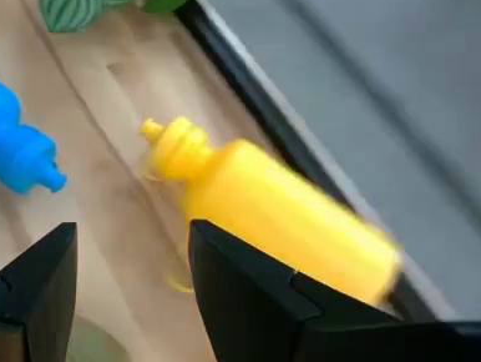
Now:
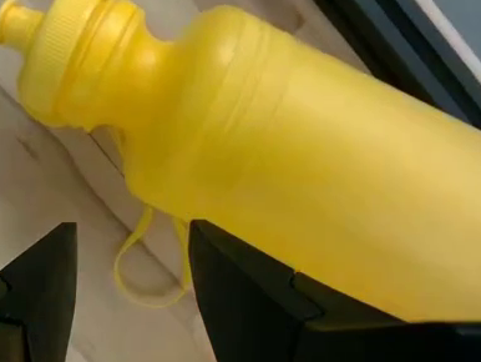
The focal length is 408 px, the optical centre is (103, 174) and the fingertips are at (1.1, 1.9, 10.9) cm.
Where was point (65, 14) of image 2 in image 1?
[175, 129]
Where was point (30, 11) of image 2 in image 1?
[155, 128]
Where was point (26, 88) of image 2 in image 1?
[147, 158]
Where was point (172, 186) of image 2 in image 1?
[207, 209]
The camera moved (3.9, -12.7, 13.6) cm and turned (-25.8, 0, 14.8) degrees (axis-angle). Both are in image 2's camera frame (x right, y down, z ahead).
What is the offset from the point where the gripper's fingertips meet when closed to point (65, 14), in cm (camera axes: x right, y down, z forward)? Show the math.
Match in image 1: (175, 129)
Lens distortion: small
Corrected for the turn = (175, 129) rotated by (25.8, 0, -14.8) degrees = (145, -102)
Shift in y = -102 - 14 = -116 px
Pixels from centre = -102 - 174 = -276 px
Depth = (focal length · move down - pixels from centre · move ahead) / shift = (408 · (-12.7) - (-276) · 13.6) / (-116) = (-5181.6 - (-3753.6)) / (-116) = -1428 / (-116) = 12.3 cm
Right of the camera = (x - centre x) · depth / focal length = (65 - 103) · 12.3 / 408 = -1.1 cm
Down from the camera = (y - centre y) · depth / focal length = (14 - 174) · 12.3 / 408 = -4.8 cm
From the fingertips = (right, down, depth) - fingertips = (-1.1, -4.8, 12.3) - (1.1, 1.9, 10.9) = (-2.2, -6.7, 1.4) cm
Between the fingers? no
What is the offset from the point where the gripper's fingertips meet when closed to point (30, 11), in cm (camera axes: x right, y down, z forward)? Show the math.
Match in image 1: (155, 128)
Lens distortion: small
Corrected for the turn = (155, 128) rotated by (25.8, 0, -14.8) degrees = (122, -96)
Shift in y = -96 - 11 = -107 px
Pixels from centre = -96 - 174 = -270 px
Depth = (focal length · move down - pixels from centre · move ahead) / shift = (408 · (-12.7) - (-270) · 13.6) / (-107) = (-5181.6 - (-3672)) / (-107) = -1509.6 / (-107) = 14.1 cm
Right of the camera = (x - centre x) · depth / focal length = (30 - 103) · 14.1 / 408 = -2.5 cm
Down from the camera = (y - centre y) · depth / focal length = (11 - 174) · 14.1 / 408 = -5.6 cm
From the fingertips = (right, down, depth) - fingertips = (-2.5, -5.6, 14.1) - (1.1, 1.9, 10.9) = (-3.6, -7.5, 3.2) cm
Between the fingers? no
